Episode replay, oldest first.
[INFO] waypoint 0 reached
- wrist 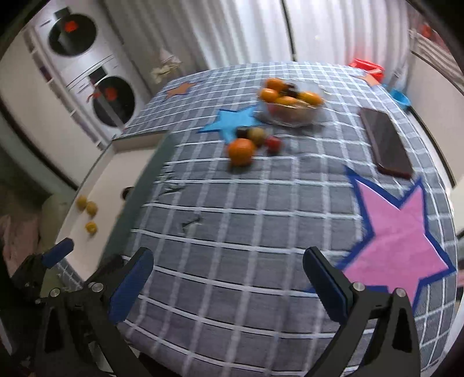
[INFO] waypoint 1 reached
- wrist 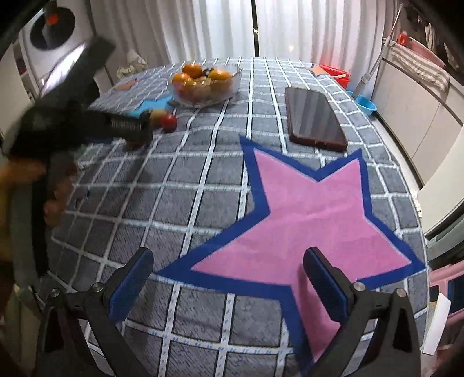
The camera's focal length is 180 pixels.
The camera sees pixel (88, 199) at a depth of 0.170 m.
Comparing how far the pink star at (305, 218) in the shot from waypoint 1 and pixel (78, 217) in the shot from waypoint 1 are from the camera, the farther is pixel (78, 217) in the shot from waypoint 1.
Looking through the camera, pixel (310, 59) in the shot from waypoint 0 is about 1.028 m away.
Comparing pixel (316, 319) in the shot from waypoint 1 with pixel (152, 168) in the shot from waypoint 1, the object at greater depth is pixel (152, 168) in the shot from waypoint 1.
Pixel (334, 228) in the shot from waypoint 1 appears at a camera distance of 0.126 m.
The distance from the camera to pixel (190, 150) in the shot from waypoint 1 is 0.192 m.
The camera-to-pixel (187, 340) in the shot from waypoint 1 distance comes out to 0.090 m.
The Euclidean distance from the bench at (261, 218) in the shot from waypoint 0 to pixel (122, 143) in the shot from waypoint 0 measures 0.367 m.
